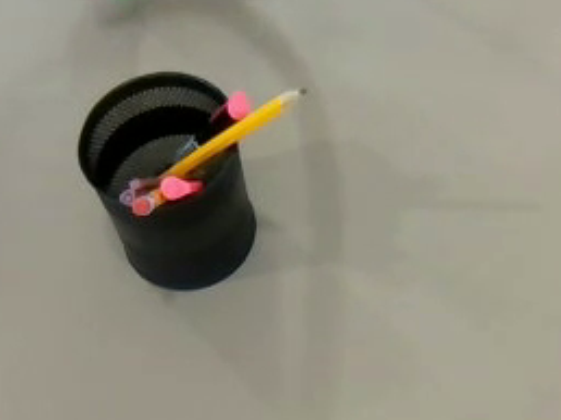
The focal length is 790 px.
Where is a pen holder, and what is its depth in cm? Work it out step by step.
Location: (194, 242)
Opposite edges: (140, 79), (191, 289)
Apparent size = sqrt((191 - 140)^2 + (289 - 79)^2) = 216 px
Physical size: about 12.3 cm
Depth = focal length * physical size / apparent size = 790 * 12.3 / 216 = 45.0 cm
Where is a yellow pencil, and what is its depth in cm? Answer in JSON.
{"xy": [257, 120], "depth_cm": 35.5}
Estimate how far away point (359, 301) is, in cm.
44.7
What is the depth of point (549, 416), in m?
0.407
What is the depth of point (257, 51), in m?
0.524
